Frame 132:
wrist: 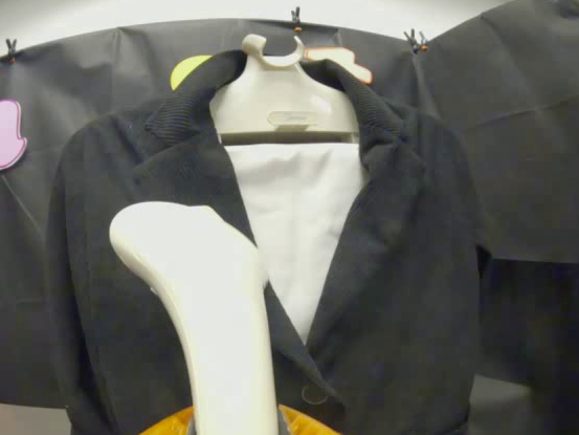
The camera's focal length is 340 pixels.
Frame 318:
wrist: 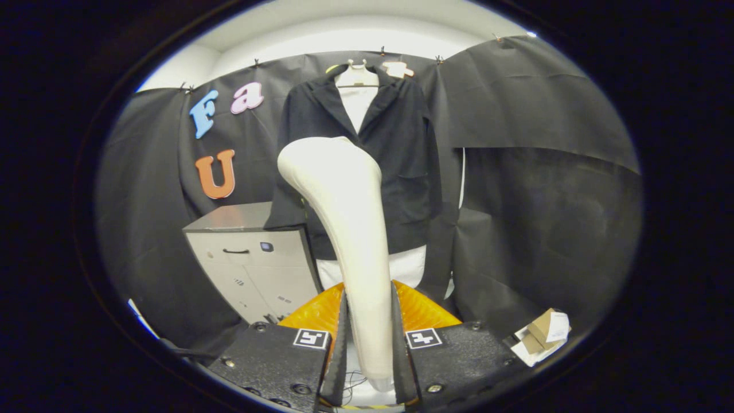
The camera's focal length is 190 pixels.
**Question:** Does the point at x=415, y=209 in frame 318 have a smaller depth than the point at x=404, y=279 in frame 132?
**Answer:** No

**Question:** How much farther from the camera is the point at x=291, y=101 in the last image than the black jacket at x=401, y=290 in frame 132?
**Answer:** 14.4 cm

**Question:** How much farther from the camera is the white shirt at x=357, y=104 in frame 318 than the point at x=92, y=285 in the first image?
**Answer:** 21.8 cm

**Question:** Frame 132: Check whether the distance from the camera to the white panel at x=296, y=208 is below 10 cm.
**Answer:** No

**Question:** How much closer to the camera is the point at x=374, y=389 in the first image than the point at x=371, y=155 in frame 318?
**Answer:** 21.7 cm

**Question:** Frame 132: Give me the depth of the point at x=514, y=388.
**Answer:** 63.3 cm

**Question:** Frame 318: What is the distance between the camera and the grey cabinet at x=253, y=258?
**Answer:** 48.2 cm

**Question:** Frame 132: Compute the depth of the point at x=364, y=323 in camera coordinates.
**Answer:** 23.8 cm

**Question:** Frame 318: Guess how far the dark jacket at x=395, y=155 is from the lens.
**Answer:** 46.1 cm

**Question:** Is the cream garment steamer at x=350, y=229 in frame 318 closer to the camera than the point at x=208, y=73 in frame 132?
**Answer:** Yes

